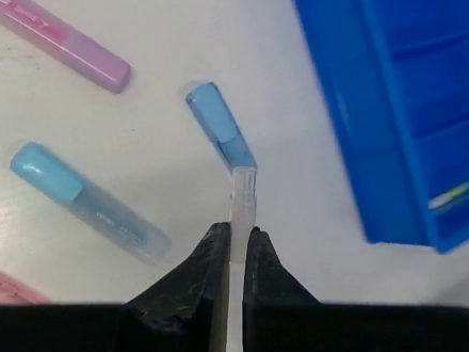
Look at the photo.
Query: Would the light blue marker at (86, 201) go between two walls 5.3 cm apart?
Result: Yes
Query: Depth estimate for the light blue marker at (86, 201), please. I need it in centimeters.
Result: 28.5 cm
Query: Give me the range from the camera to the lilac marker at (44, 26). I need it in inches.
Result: 10.9 in
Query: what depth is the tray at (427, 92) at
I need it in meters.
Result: 0.454 m
